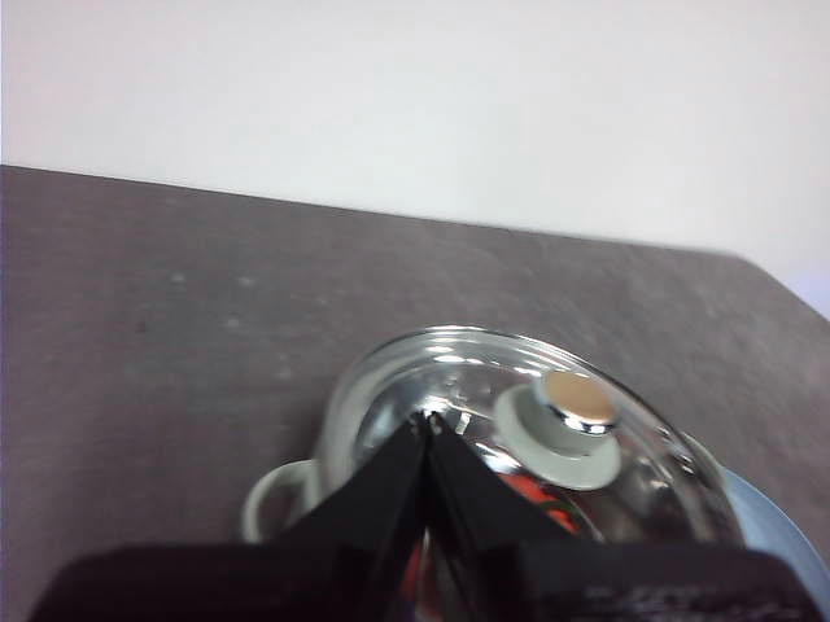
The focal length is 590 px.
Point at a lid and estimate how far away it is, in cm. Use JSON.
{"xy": [572, 439], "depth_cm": 28.2}
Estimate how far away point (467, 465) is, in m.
0.10
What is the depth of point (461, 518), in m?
0.09
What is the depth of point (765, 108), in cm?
92.1
